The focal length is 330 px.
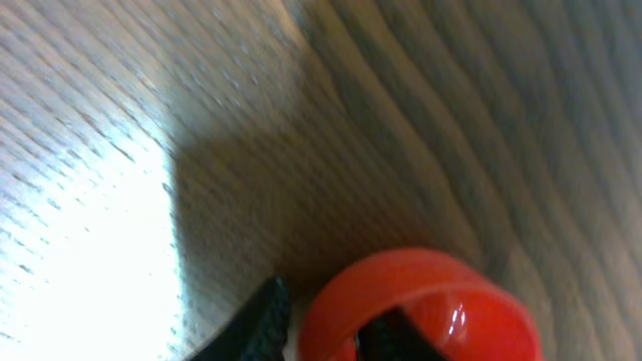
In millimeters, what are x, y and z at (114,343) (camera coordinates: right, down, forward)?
(-61, 47, 94)

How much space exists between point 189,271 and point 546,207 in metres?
0.12

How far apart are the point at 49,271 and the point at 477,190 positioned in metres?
0.13

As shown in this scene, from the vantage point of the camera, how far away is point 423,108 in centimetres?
9.5

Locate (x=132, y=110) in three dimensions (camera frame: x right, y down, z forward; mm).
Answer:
(-46, -17, 78)

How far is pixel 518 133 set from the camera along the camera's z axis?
0.339ft

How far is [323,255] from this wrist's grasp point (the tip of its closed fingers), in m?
0.01

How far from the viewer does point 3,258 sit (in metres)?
0.08

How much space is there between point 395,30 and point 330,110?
2.7 cm

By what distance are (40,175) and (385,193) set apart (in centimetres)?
9.0

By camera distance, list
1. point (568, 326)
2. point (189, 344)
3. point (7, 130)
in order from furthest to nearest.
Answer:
point (568, 326) > point (189, 344) > point (7, 130)

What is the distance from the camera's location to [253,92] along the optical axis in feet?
0.28

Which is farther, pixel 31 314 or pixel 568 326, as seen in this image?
pixel 568 326

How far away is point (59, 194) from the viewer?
0.262ft

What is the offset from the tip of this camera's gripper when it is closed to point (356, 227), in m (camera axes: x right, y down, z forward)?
(0.011, -0.020, 0.005)

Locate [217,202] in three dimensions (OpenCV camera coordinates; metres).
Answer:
(-0.029, 0.006, 0.090)

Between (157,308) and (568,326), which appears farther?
(568,326)

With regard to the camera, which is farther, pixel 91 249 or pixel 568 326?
pixel 568 326

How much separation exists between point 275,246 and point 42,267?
6.0 cm

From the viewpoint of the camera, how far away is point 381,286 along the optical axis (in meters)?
0.08

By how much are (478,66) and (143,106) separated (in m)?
0.09

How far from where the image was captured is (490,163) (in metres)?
0.10

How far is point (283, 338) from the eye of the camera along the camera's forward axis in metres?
0.09

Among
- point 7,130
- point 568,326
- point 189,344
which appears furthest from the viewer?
point 568,326

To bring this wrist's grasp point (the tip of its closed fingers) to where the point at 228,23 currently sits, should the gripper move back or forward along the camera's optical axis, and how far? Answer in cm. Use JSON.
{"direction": "back", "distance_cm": 1.7}

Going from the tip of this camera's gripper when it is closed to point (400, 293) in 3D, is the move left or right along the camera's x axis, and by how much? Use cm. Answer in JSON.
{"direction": "right", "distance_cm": 2.0}

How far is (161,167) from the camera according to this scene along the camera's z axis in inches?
3.29
